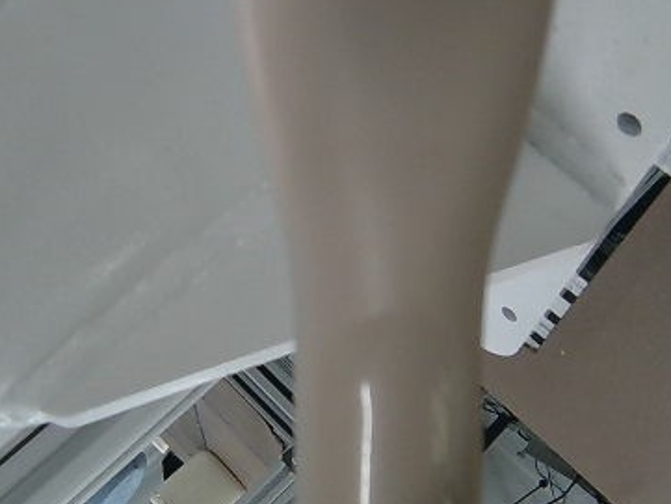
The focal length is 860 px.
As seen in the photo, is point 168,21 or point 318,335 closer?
point 318,335

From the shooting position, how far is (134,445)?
0.378 meters

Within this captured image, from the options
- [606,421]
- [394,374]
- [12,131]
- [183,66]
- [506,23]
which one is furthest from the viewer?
[606,421]

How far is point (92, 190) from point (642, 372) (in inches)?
8.27

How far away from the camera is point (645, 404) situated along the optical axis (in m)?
0.324

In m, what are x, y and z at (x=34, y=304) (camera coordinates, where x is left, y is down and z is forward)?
(0.068, 0.012, 0.191)

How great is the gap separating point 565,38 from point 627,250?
0.087 meters

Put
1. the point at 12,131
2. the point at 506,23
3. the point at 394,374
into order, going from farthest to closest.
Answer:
the point at 12,131, the point at 506,23, the point at 394,374

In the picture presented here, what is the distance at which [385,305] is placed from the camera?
0.131 metres

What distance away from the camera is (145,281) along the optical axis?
0.682 ft

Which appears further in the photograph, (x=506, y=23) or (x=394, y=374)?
(x=506, y=23)

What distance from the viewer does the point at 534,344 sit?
35.6 cm

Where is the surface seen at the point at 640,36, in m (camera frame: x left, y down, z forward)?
(-0.068, -0.048, 0.197)

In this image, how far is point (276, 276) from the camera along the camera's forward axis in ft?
0.721

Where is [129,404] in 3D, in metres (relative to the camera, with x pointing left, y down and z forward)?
(0.050, 0.037, 0.206)

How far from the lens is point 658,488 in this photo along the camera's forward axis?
35.7cm

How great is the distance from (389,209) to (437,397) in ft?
0.102

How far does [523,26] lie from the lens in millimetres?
158

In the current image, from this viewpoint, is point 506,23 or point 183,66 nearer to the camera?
point 506,23

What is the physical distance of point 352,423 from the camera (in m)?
0.124

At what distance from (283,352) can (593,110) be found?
10.0cm

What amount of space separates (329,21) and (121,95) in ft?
0.241

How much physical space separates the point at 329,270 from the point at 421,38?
1.63 inches
